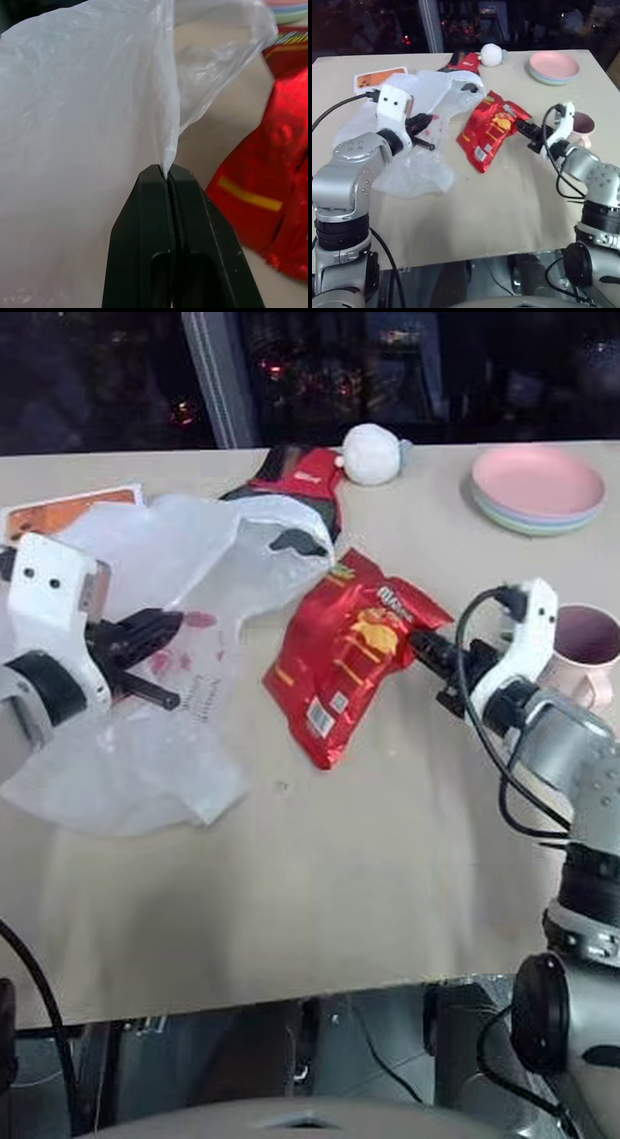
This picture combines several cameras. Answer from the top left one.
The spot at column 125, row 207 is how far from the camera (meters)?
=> 0.069m.
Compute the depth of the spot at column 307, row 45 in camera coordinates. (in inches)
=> 5.8in.
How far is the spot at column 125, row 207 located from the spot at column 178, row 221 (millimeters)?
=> 15mm.
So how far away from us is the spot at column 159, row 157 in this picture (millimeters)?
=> 90mm.
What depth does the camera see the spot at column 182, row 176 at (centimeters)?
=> 7.7cm.
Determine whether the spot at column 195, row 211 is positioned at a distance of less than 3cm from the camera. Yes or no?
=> No.
